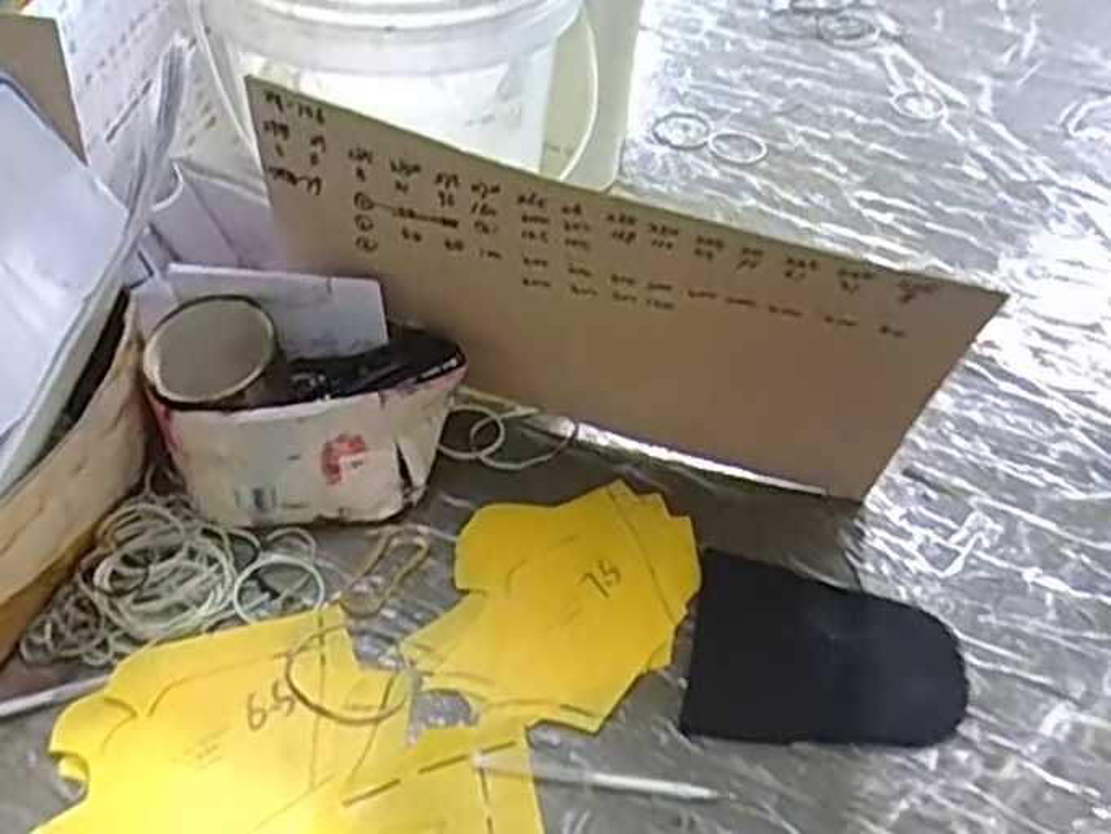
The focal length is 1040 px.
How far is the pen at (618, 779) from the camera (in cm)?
44.0
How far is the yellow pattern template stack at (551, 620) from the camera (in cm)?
50.5
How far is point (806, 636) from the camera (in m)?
0.483
